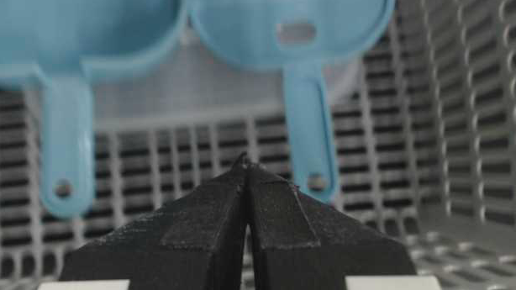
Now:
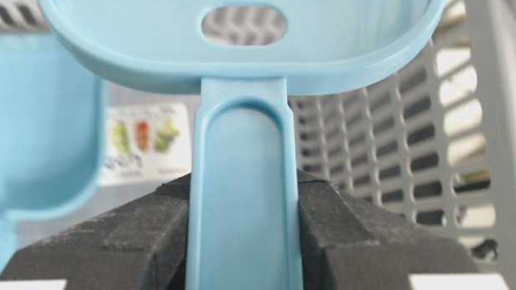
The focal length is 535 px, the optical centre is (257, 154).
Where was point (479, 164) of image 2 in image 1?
out of view
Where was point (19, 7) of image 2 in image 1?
out of view
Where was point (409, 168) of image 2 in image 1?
out of view
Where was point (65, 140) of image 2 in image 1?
out of view
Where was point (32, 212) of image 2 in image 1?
[113, 57]
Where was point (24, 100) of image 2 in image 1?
out of view
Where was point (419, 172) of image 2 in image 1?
out of view
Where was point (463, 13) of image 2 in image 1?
out of view
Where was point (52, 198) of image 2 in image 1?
[133, 47]
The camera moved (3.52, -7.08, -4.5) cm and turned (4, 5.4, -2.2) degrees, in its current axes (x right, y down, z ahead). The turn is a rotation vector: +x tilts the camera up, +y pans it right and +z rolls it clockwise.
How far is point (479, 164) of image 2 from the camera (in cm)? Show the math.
In image 1: out of view, so can't triangulate
Estimated depth: about 25.8 cm
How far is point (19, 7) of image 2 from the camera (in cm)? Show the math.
In image 1: out of view, so can't triangulate
Estimated depth: about 37.6 cm
